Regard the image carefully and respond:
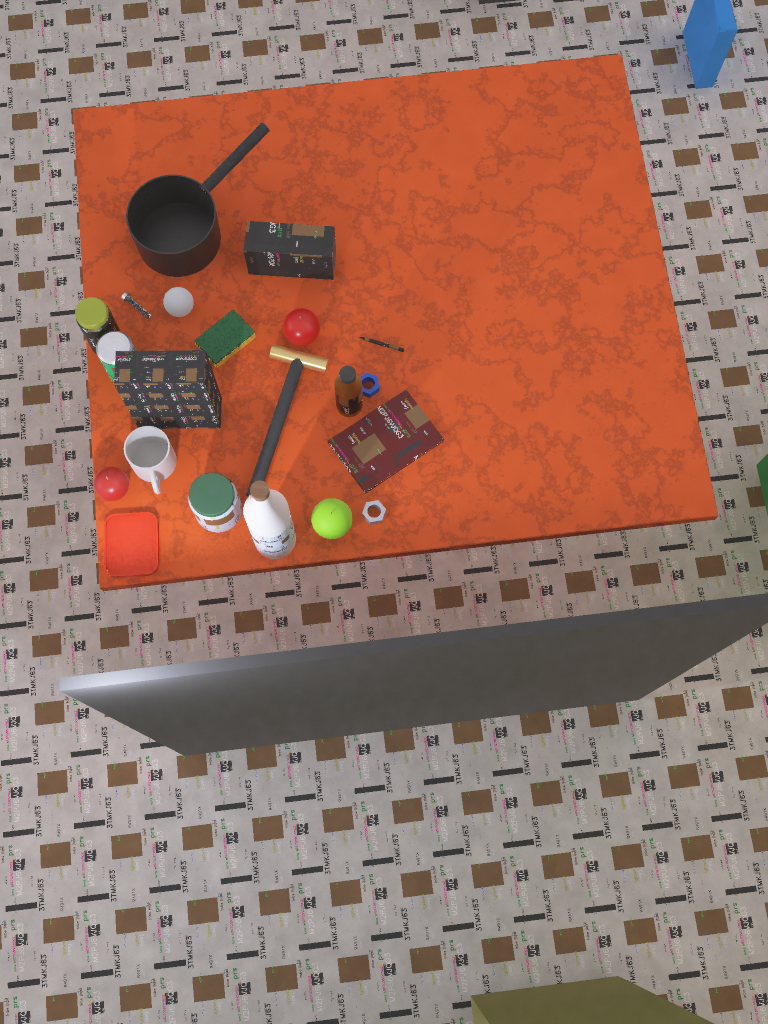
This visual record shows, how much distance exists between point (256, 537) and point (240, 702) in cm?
33.8

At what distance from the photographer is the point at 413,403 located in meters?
2.216

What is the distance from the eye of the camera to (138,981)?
9.200 ft

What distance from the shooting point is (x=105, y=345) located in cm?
212.4

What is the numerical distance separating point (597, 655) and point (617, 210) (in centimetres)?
88.9

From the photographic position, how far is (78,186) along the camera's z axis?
2353 millimetres

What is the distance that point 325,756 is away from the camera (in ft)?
9.693

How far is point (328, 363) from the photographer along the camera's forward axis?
7.349 feet

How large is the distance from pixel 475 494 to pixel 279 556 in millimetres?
378

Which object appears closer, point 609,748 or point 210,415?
point 210,415

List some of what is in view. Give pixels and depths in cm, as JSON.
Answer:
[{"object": "tray", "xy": [131, 544], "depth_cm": 214.3}, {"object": "bottle", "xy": [269, 521], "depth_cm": 194.2}]

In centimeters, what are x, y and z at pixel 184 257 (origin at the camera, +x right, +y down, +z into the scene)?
(-37.7, -48.1, 222.8)

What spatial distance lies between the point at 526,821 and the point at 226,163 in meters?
1.707

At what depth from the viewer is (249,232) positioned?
2221 mm

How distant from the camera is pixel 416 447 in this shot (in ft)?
7.188

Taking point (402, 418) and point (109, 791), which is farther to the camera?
point (109, 791)

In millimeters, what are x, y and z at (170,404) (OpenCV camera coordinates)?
(-379, -191, 2091)

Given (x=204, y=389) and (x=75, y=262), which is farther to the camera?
(x=75, y=262)
